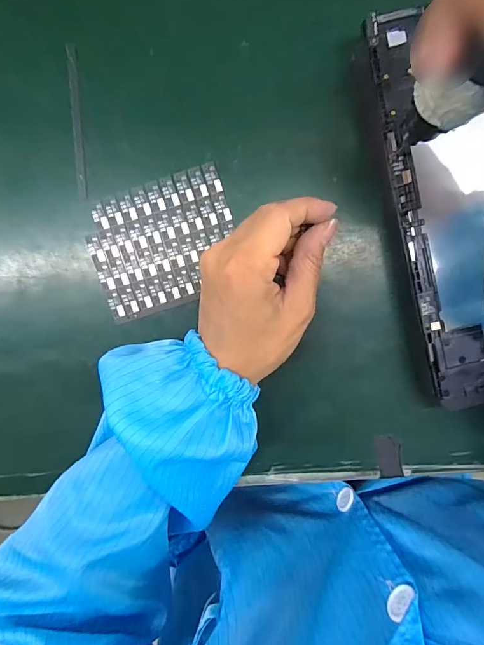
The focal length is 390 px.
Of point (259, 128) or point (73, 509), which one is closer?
point (73, 509)

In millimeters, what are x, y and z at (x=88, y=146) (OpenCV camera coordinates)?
(-104, -120, 269)

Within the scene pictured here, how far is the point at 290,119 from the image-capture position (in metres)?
0.264

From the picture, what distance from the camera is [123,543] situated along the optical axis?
0.234 m

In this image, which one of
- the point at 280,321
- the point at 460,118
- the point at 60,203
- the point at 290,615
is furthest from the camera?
the point at 60,203

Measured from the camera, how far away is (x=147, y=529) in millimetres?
237

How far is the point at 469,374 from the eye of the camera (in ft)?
0.813

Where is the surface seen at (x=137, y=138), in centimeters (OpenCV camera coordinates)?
(-7.0, -12.6, 26.8)

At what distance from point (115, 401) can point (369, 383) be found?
0.565ft

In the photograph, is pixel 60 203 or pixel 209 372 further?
pixel 60 203

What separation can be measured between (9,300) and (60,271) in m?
0.042

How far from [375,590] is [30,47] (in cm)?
40.9

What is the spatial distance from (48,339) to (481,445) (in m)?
0.331

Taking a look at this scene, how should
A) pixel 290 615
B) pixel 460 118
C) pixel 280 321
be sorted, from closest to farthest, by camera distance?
pixel 460 118
pixel 280 321
pixel 290 615

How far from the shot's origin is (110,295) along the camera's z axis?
0.907 ft

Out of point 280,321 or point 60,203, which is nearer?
point 280,321

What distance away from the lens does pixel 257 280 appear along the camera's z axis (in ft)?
0.654

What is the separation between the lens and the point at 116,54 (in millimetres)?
262

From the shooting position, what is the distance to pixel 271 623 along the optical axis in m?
0.233

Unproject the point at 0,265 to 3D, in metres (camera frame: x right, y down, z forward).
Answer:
(-0.167, -0.039, 0.279)

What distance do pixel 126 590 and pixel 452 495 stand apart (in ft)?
0.875

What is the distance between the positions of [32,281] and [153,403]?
13.2cm

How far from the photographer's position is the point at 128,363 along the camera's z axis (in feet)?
0.782
